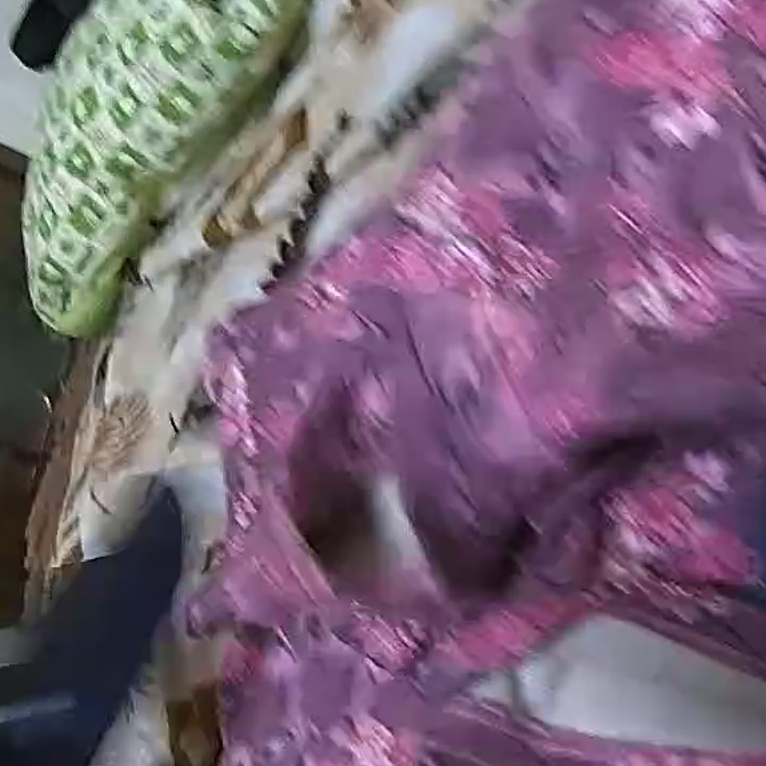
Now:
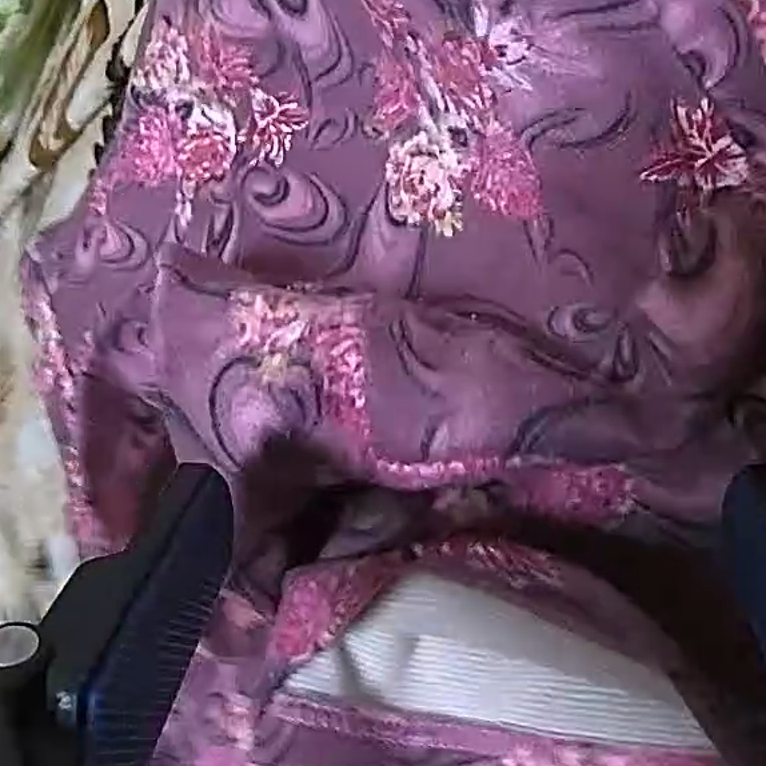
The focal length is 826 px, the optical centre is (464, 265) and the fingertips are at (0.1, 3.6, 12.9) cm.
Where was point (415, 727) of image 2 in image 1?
[552, 738]
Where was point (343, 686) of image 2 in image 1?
[509, 697]
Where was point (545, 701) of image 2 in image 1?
[661, 717]
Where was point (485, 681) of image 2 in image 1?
[616, 701]
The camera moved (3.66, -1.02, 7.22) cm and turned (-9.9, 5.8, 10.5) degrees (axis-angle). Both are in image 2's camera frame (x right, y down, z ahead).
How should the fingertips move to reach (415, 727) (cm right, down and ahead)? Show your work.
In image 1: (552, 738)
Lens distortion: large, but it mostly cancels out here
Without the rotation = (552, 738) rotated by (9.9, -5.8, -10.5) degrees = (530, 547)
Parallax in y = 547 - 727 = -180 px
Pixels from centre = 547 - 265 = 282 px
Depth = (focal length * move down - pixels from centre * move ahead) / parallax = (826 * (-1.02) - 282 * 7.22) / (-180) = (-842.52 - 2036.04) / (-180) = -2878.56 / (-180) = 16.0 cm
Right of the camera ~ -1.1 cm
Down from the camera ~ 10.1 cm
Offset = (right, down, depth) - fingertips = (-1.1, 10.1, 16.0) - (0.1, 3.6, 12.9) = (-1.2, 6.5, 3.1) cm
Would closing now pinch that exact spot? no
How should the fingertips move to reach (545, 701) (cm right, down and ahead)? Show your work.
In image 1: (661, 717)
Lens distortion: too large to triangulate
Depth ~ 15.3 cm
Right of the camera ~ 1.7 cm
Down from the camera ~ 9.0 cm
Offset = (right, down, depth) - fingertips = (1.7, 9.0, 15.3) - (0.1, 3.6, 12.9) = (1.6, 5.4, 2.4) cm
Would closing now pinch that exact spot? no
